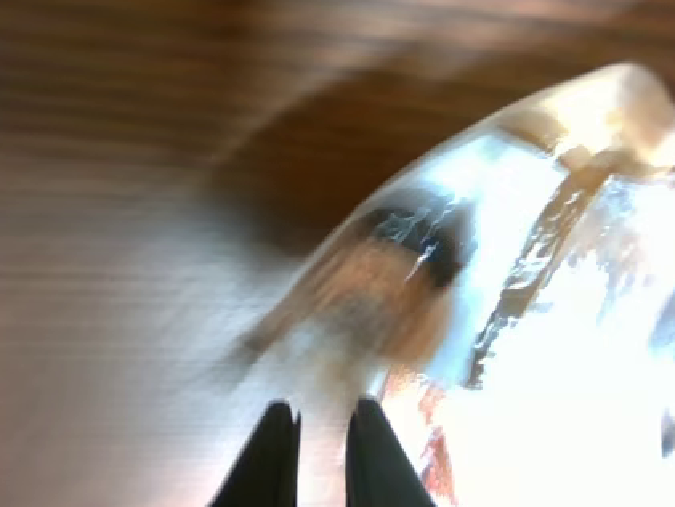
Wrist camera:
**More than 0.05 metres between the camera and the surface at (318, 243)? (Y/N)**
Y

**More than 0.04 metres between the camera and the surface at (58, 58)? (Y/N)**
Y

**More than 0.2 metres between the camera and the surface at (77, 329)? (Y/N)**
N

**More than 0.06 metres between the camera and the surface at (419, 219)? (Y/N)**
Y

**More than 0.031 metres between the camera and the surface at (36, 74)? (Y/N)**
Y

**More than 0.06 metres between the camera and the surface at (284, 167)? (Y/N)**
Y

